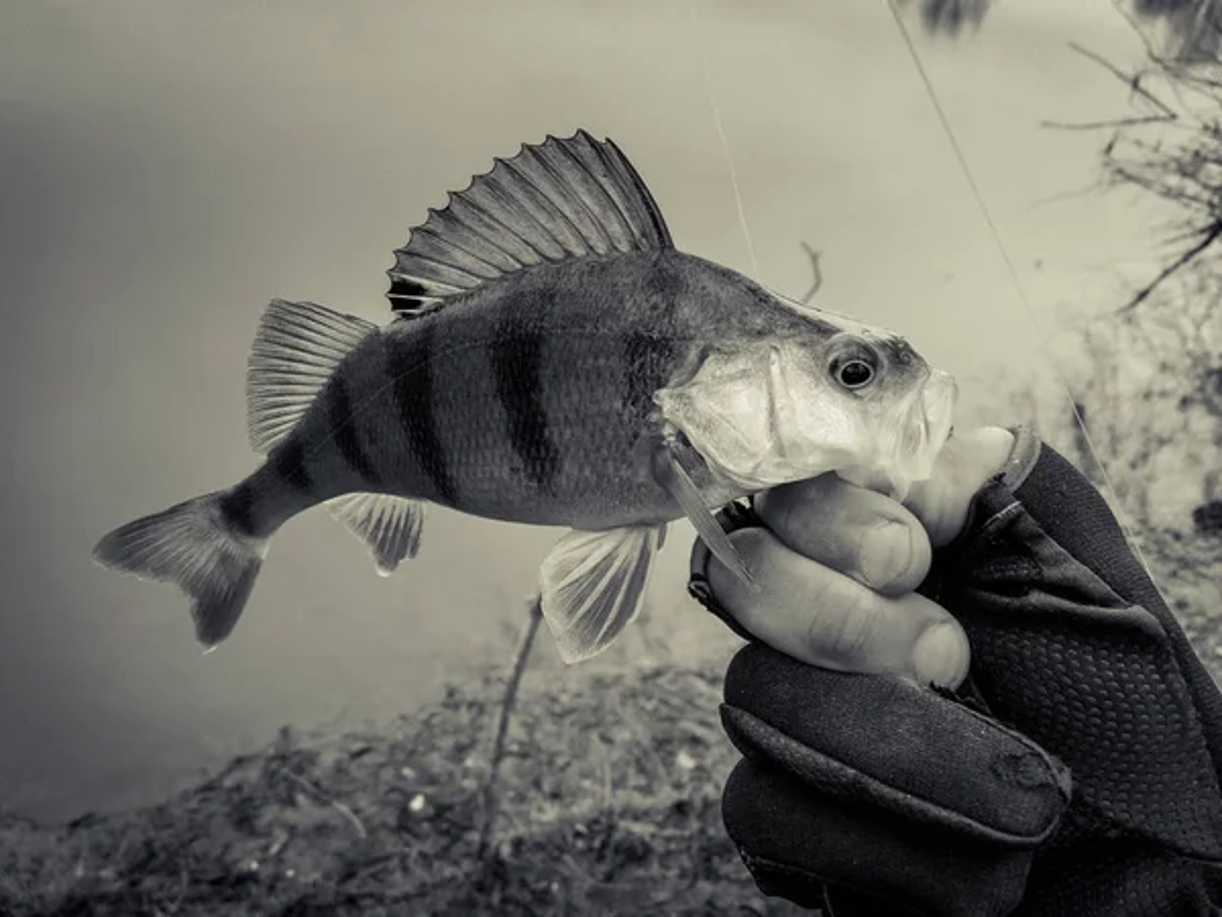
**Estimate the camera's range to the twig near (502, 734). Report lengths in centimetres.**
88.5 centimeters.

